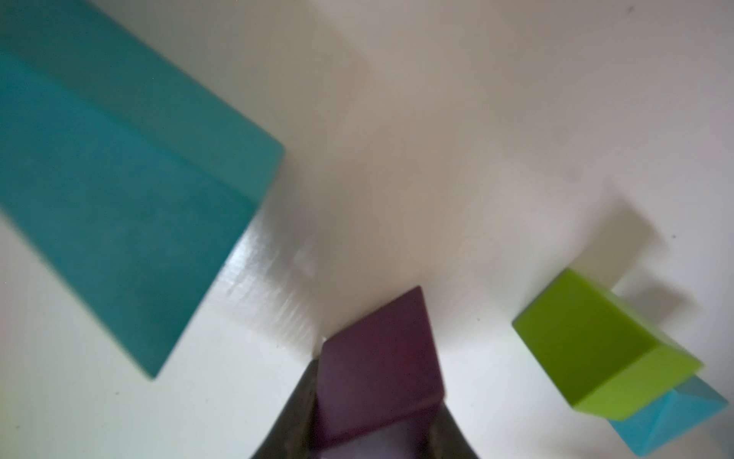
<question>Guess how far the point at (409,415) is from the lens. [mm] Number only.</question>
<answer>57</answer>
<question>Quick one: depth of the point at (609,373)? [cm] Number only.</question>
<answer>7.3</answer>
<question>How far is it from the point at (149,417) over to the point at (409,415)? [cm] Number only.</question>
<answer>10.3</answer>
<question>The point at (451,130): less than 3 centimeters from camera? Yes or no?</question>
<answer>no</answer>
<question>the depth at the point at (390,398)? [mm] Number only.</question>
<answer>62</answer>
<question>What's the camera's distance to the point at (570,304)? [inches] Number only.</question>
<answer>3.4</answer>
